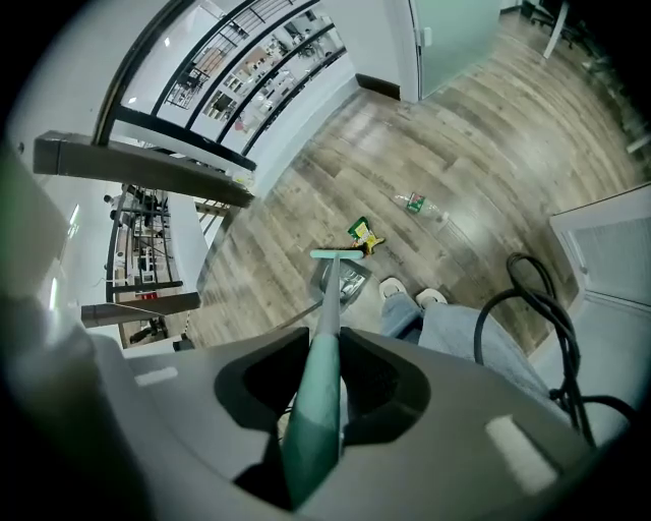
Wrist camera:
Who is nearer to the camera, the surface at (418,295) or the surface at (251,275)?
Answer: The surface at (418,295)
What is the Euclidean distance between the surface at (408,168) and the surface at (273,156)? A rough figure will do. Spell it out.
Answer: Thirty-one inches
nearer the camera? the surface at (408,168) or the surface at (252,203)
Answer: The surface at (408,168)
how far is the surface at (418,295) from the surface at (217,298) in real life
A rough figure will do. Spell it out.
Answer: Sixty-five inches
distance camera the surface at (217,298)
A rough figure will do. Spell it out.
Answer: Fifty-one inches
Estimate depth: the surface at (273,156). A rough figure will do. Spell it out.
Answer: Thirty-three inches
